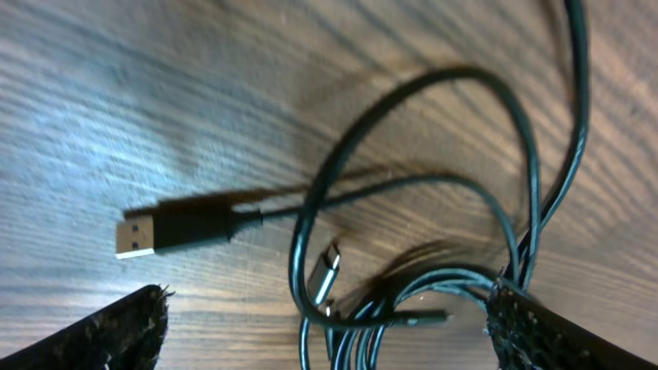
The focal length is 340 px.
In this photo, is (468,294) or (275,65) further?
(468,294)

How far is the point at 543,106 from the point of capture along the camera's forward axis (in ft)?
0.42

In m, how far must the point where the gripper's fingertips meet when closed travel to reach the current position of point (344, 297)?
0.08

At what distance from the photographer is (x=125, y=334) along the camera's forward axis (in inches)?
3.02

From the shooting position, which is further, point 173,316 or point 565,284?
point 565,284

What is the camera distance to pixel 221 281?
14.8cm

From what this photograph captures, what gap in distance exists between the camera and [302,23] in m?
0.09

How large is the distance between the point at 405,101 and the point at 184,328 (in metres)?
0.15

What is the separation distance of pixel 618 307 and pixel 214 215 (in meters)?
0.32

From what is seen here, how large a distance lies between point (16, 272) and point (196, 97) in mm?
99

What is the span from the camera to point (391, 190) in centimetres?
13.7

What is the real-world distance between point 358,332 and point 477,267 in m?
0.07

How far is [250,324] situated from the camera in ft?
0.56

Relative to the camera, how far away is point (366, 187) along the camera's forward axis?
13.3cm

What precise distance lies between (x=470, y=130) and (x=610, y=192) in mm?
102

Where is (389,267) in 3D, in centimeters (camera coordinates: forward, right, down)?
(16.8, 3.0, 4.1)

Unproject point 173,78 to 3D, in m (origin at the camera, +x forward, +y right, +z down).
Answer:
(0.094, -0.044, -0.030)

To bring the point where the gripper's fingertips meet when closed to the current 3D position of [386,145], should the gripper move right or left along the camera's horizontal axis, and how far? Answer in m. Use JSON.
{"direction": "right", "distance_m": 0.022}

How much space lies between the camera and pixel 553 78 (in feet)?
0.40

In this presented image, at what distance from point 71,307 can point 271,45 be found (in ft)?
0.45

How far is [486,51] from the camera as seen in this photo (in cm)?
10.9

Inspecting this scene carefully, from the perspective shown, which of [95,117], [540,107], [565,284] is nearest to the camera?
[95,117]

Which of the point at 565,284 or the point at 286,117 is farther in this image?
the point at 565,284

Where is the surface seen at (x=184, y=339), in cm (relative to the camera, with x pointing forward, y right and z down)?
(16.8, -7.4, 7.8)

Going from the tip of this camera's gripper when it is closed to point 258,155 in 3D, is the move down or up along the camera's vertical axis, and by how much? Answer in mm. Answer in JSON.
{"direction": "up", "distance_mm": 44}

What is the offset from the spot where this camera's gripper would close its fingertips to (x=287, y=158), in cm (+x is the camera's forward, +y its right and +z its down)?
(2.3, -1.4, -4.3)

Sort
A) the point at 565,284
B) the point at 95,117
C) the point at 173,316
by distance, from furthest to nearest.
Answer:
the point at 565,284, the point at 173,316, the point at 95,117
